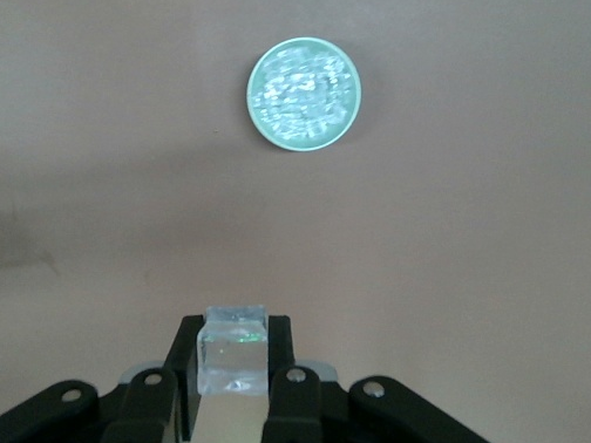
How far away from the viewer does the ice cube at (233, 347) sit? The ice cube at (233, 347) sits about 13.8 cm away.
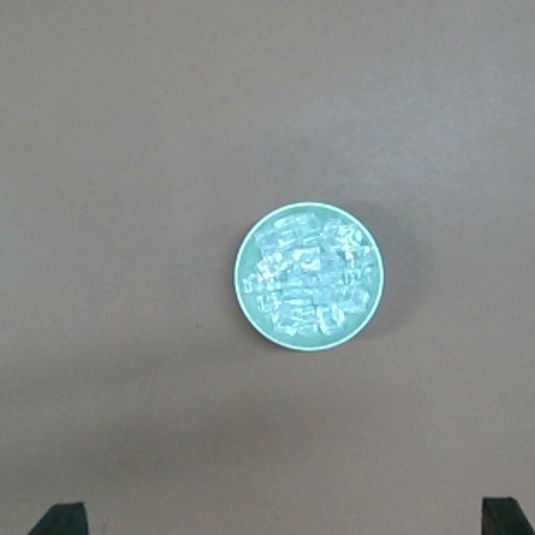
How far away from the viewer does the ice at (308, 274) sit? The ice at (308, 274) sits about 61.8 cm away.
